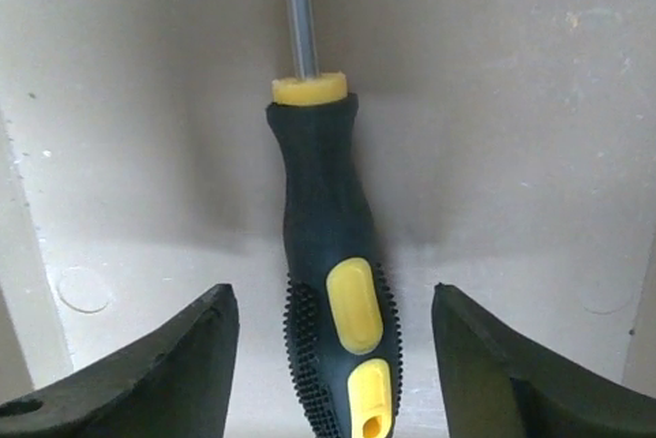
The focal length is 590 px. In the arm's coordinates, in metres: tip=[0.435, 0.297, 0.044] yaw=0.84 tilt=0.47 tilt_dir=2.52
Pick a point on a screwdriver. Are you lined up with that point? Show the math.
Screwdriver: pixel (343, 330)
Going straight down, the gripper lands at: (334, 297)
Error right in the image ≈ 0.003 m
Error up in the image ≈ -0.002 m
Image right, in the arm's axes = (cos(yaw), sin(yaw)) = (cos(0.84), sin(0.84)) = (0.667, 0.745)
Image up, in the arm's axes = (-sin(yaw), cos(yaw)) = (-0.745, 0.667)
Move = error right · image right + error up · image up = 0.003 · (0.667, 0.745) + (-0.002) · (-0.745, 0.667) = (0.003, 0.001) m
Target = tip + move = (0.435, 0.297) + (0.003, 0.001) = (0.438, 0.298) m
Distance to move = √(0.003² + 0.001²) = 0.003 m
Lined up (within 0.02 m)? 0.003 < 0.02, so yes
